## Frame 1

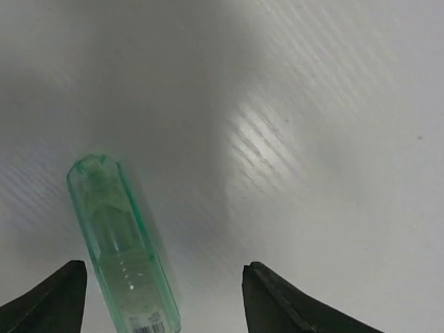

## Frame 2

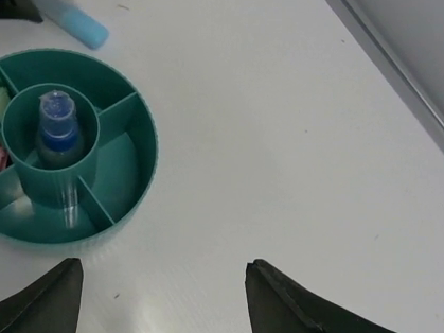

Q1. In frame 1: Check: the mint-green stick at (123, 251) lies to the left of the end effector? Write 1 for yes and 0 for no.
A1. 1

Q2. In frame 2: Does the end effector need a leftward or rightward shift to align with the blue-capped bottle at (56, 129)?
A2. The answer is left.

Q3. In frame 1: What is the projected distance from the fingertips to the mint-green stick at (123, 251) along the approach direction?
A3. It's 1.1 cm.

